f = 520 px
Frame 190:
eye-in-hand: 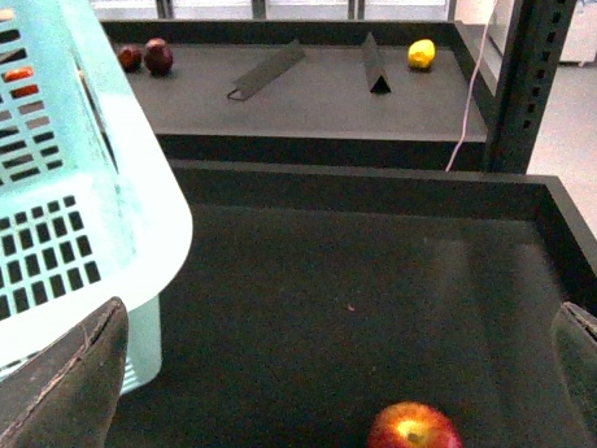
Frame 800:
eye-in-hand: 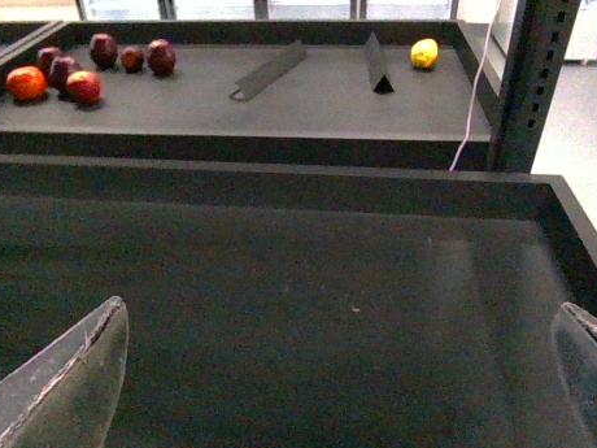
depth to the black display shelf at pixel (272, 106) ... 1145 mm
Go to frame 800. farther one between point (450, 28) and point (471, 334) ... point (450, 28)
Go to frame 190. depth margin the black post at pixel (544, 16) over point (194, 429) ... 120 mm
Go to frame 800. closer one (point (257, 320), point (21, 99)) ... point (257, 320)
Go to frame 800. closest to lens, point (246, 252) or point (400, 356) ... point (400, 356)
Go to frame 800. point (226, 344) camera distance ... 606 mm
